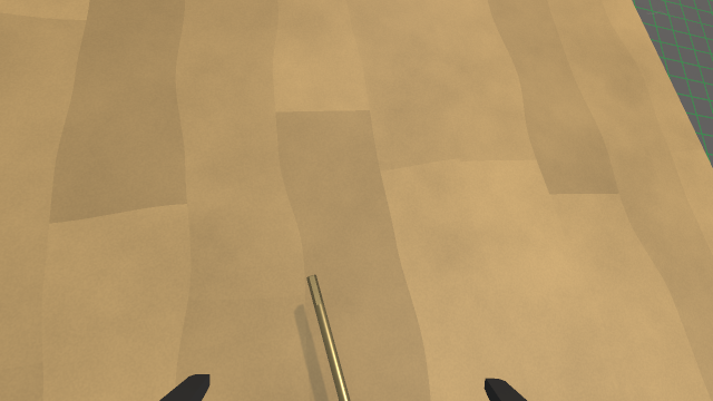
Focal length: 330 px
<question>Robot hand: nearer to the spot at pixel (50, 289) or to the spot at pixel (646, 187)?</question>
<answer>The closer one is the spot at pixel (50, 289).</answer>
<question>left or right of the gripper, the spot at pixel (691, 95)?</question>
<answer>I'd say right.</answer>
<question>Gripper-frame vertical error to the spot at pixel (691, 95)?</question>
<answer>That's 10.2 cm up, gripper frame.</answer>
<question>What's the remaining forward stroke to the spot at pixel (691, 95)?</question>
<answer>Approx. 10.9 cm.</answer>
